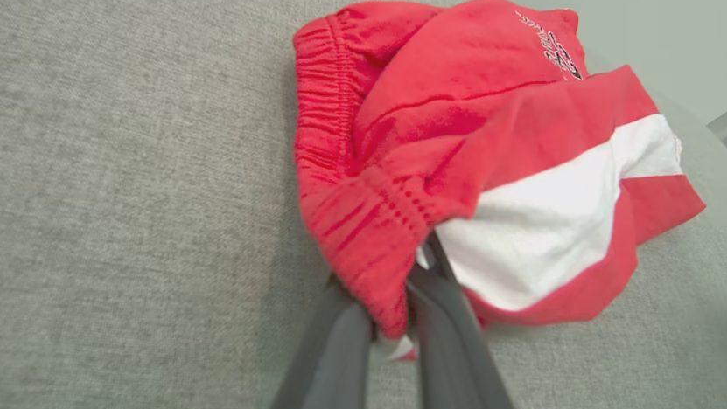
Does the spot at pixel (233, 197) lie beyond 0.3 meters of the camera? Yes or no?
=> No
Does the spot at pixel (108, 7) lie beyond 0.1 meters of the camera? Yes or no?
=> Yes
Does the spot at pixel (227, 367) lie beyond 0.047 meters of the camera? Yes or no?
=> Yes
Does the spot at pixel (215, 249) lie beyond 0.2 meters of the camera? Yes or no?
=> No
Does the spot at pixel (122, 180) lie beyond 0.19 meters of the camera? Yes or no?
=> No
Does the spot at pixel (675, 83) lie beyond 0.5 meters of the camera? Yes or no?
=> Yes
